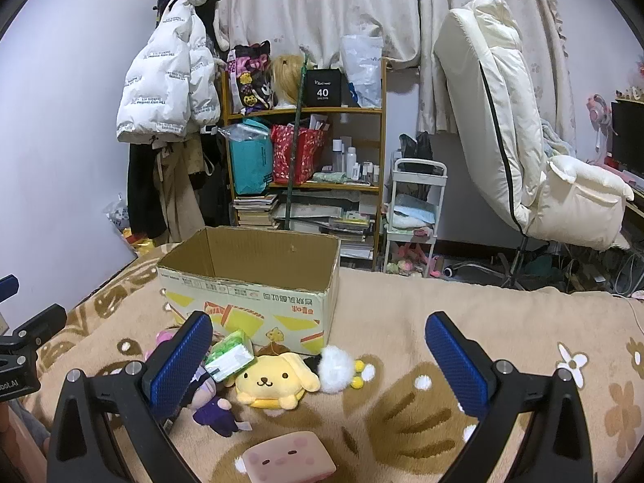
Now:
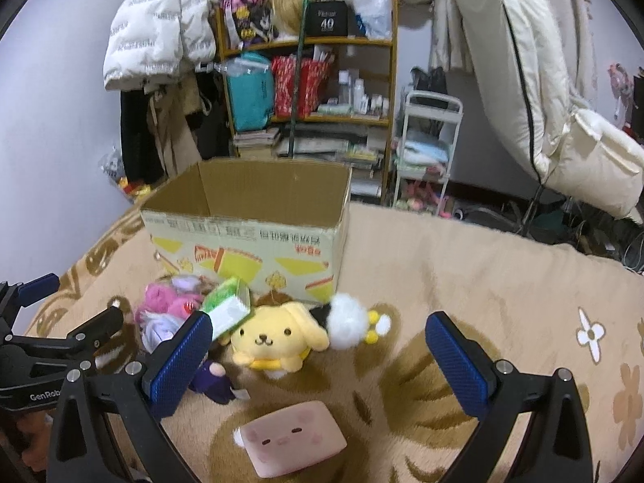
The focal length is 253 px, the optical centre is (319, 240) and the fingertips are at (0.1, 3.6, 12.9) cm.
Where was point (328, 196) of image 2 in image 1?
[320, 264]
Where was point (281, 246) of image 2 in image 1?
[280, 306]
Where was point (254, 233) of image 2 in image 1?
[258, 295]
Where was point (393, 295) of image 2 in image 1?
[377, 347]
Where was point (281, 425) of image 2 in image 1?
[279, 448]
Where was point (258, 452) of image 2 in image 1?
[258, 473]
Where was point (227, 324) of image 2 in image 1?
[233, 368]
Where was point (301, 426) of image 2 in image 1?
[296, 449]
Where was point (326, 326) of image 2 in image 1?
[317, 372]
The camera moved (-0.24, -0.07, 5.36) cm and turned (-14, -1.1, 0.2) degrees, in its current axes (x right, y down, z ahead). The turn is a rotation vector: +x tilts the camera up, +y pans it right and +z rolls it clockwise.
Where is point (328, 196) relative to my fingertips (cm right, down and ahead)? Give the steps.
In image 1: (320, 264)
Lens distortion: small
With the camera's turn undone = (320, 264) rotated by (14, 1.1, -0.2) degrees = (325, 202)
Parallax in y = 202 - 196 = 6 px, too small to triangulate
Estimated depth: about 35.6 cm
Right of the camera: about 1.4 cm
Down from the camera: about -6.3 cm
Offset = (right, down, depth) - fingertips = (1.4, -6.3, 35.6) - (0.1, 3.6, 12.9) = (1.3, -9.9, 22.7) cm
Between the fingers? no
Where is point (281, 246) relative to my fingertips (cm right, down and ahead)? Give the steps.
In image 1: (280, 306)
Lens distortion: small
With the camera's turn undone = (280, 306) rotated by (14, 1.1, -0.2) degrees = (286, 243)
Parallax in x = 286 - 281 = 5 px, too small to triangulate
Estimated depth: about 24.0 cm
Right of the camera = (x - centre x) * depth / focal length = (281 - 319) * 24.0 / 253 = -3.6 cm
Down from the camera = (y - centre y) * depth / focal length = (246 - 240) * 24.0 / 253 = 0.6 cm
Offset = (right, down, depth) - fingertips = (-3.6, 0.6, 24.0) - (0.1, 3.6, 12.9) = (-3.7, -3.0, 11.1) cm
Between the fingers? no
